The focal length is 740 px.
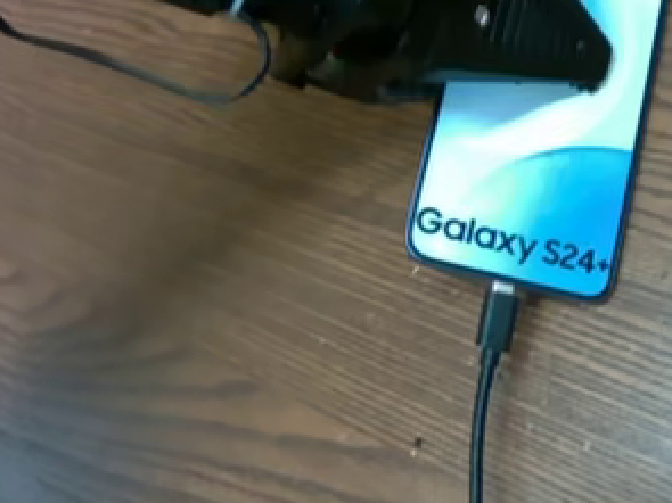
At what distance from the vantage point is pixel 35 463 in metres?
0.401

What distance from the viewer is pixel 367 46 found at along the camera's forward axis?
0.229 meters

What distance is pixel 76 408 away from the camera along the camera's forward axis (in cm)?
39.3

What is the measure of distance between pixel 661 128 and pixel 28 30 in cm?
39.7

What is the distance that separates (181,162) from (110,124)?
63mm

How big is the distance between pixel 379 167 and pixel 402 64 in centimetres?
9.9

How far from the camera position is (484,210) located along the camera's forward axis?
0.892 feet

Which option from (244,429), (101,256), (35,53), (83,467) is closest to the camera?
(244,429)

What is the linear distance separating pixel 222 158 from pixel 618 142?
19.8cm

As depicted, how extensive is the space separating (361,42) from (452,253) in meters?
0.087

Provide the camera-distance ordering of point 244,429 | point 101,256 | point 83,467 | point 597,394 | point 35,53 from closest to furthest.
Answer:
point 597,394 < point 244,429 < point 83,467 < point 101,256 < point 35,53

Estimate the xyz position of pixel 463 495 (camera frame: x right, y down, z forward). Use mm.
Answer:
(47, 91, 267)

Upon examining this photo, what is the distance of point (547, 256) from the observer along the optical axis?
259mm

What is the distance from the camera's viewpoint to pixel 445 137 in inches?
11.12

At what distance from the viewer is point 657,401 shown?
236 millimetres

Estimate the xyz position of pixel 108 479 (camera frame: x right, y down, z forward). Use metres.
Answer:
(-0.106, 0.108, 0.369)

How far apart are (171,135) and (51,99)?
10.6 centimetres

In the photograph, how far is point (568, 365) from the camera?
0.841ft

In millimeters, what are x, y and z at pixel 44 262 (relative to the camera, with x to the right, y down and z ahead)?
(-154, 7, 435)

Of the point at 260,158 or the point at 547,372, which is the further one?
the point at 260,158

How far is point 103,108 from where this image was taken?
1.444ft

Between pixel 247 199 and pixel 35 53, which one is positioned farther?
pixel 35 53

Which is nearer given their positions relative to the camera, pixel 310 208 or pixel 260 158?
pixel 310 208
